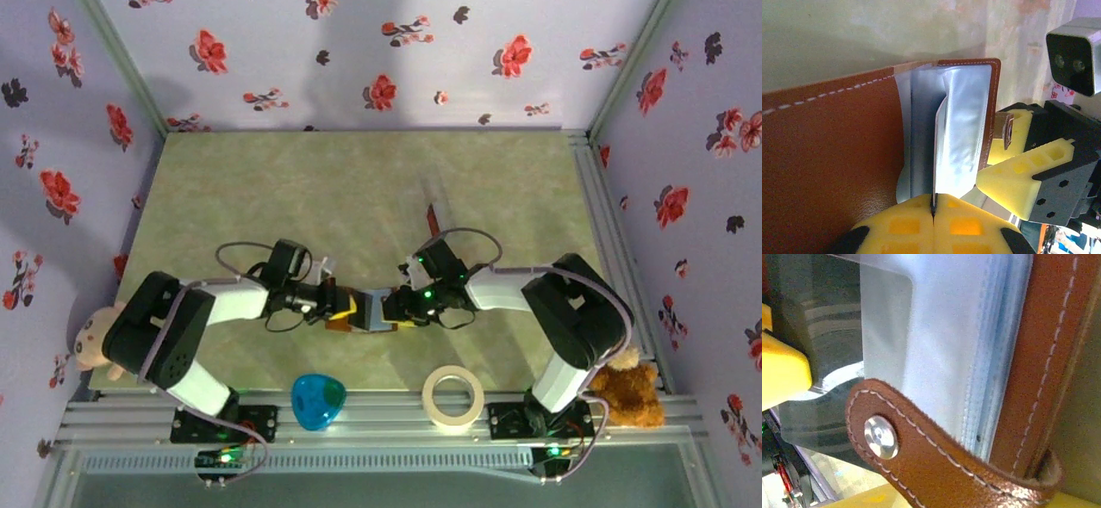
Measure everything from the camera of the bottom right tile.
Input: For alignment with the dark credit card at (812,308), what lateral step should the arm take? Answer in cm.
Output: left 5.0
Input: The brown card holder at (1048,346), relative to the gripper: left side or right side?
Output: right
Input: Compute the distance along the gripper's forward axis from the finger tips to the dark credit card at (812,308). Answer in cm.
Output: 3.3
